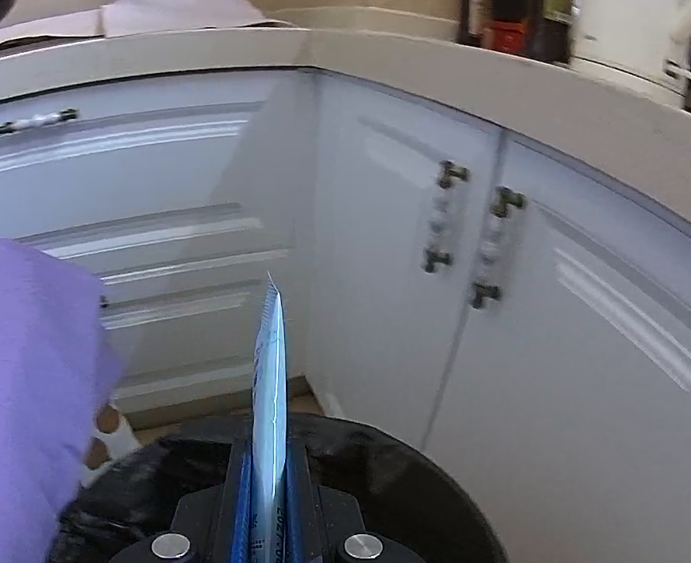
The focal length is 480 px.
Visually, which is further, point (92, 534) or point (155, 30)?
point (155, 30)

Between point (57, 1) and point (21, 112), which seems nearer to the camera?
point (21, 112)

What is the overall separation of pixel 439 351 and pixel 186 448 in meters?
0.335

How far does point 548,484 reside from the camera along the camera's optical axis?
0.396 metres

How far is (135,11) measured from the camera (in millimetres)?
611

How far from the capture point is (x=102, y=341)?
17.39 inches

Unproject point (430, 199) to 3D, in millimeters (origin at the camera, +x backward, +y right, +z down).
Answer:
(-517, 94, -90)

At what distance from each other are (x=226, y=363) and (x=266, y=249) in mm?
257

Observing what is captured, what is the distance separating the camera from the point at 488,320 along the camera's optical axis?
463 mm

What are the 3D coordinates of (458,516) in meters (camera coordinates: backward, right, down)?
(-0.269, 0.075, 0.143)

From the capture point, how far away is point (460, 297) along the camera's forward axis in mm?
494

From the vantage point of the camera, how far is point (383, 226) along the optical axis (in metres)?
0.618

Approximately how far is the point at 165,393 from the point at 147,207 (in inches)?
15.79

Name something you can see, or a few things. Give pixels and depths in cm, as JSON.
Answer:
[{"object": "black bag", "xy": [423, 479], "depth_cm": 29.5}, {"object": "thin light-blue packet", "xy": [272, 394], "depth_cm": 11.7}]

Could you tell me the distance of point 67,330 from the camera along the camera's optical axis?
334mm

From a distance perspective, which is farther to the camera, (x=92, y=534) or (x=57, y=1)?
(x=57, y=1)

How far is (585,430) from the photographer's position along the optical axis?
0.356 metres

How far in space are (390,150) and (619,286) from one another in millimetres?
337
